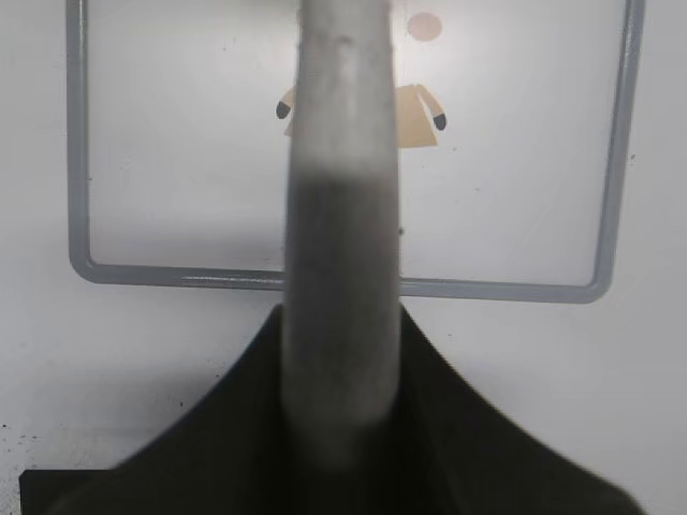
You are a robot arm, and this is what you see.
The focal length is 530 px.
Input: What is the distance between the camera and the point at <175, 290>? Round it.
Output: Roughly 0.23 metres.
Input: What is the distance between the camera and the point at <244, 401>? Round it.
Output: Roughly 0.08 metres.
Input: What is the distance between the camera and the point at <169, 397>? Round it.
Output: Roughly 0.23 metres.
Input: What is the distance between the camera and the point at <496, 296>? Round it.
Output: Roughly 0.23 metres.
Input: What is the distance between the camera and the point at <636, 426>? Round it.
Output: Roughly 0.24 metres.
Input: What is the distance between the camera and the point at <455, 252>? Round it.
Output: Roughly 0.22 metres.
